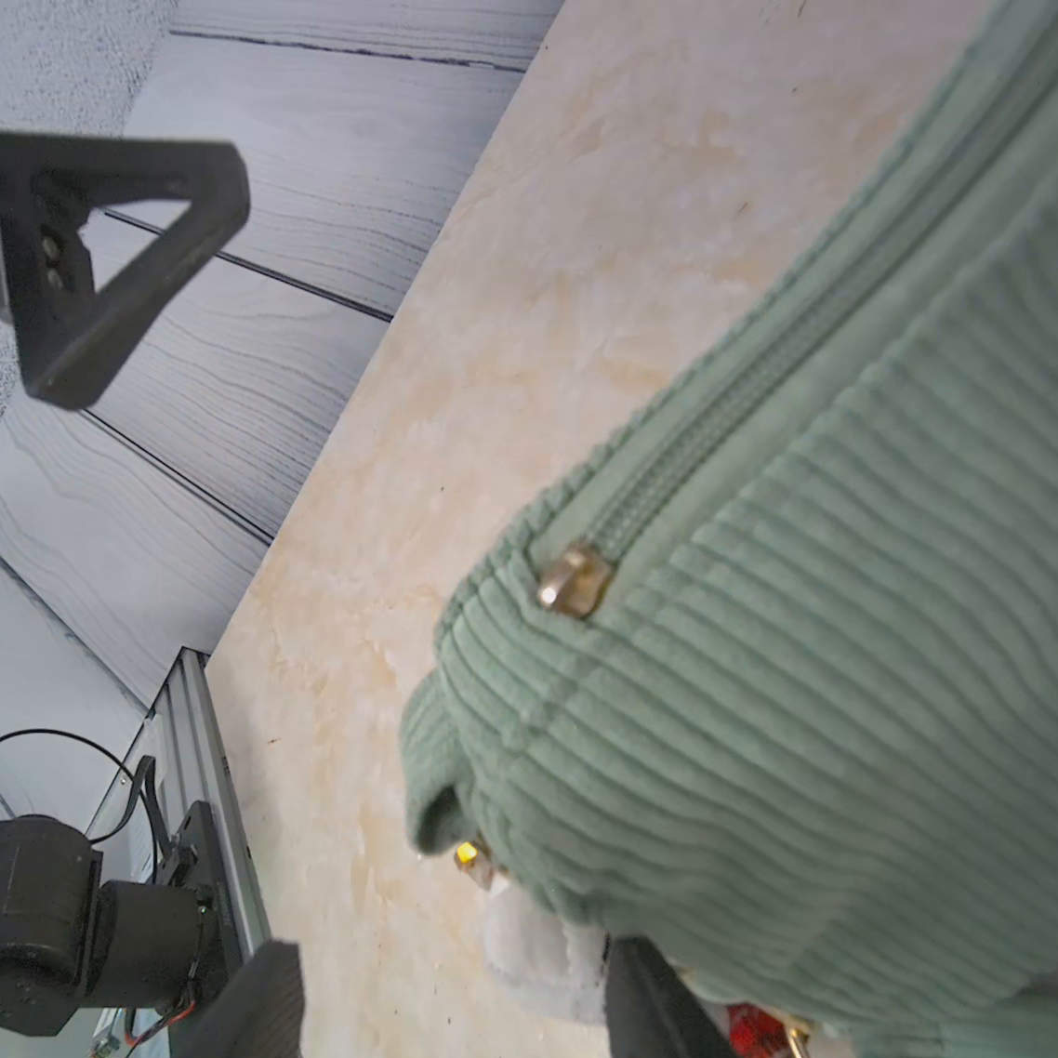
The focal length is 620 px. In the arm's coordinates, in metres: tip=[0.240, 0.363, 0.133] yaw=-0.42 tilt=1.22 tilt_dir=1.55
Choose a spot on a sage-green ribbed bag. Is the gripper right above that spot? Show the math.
Sage-green ribbed bag: pixel (917, 540)
Spot straight below the gripper: (784, 993)
Offset right in the picture ~ 0.073 m
Offset up in the picture ~ 0.036 m
Picture right, in the arm's axes = (cos(yaw), sin(yaw)) = (cos(-0.42), sin(-0.42)) = (0.913, -0.408)
Picture up, in the arm's axes = (-sin(yaw), cos(yaw)) = (0.408, 0.913)
Move = offset right * picture right + offset up * picture up = 0.073 * (0.913, -0.408) + 0.036 * (0.408, 0.913) = (0.081, 0.003) m
New position = tip + move = (0.240, 0.363) + (0.081, 0.003) = (0.321, 0.366) m
Distance to move = sqrt(0.081**2 + 0.003**2) = 0.081 m
Lined up (within 0.02 m)? 0.081 >= 0.02, so no
